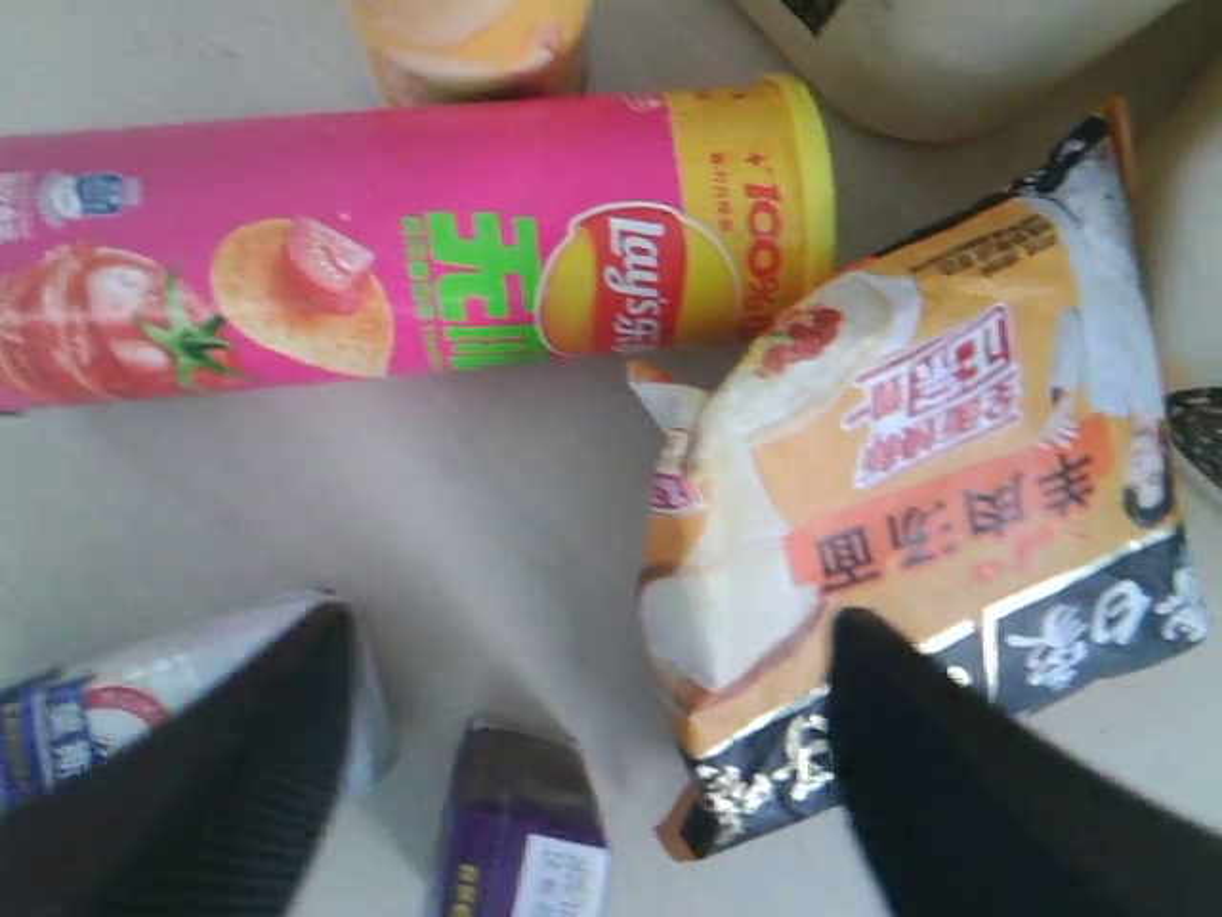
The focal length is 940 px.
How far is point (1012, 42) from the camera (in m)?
0.23
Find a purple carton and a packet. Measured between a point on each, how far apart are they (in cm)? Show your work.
Purple carton: pixel (524, 854), depth ≈ 18.5 cm
Packet: pixel (936, 447), depth ≈ 21.7 cm
Difference across the image ≈ 12.1 cm
Depth difference = 21.7 − 18.5 = 3.2 cm
Straight-line distance = √(difference across the image² + depth difference²) = √(12.1² + 3.2²) = 12.5 cm
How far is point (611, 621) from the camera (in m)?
0.28
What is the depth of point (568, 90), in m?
0.26
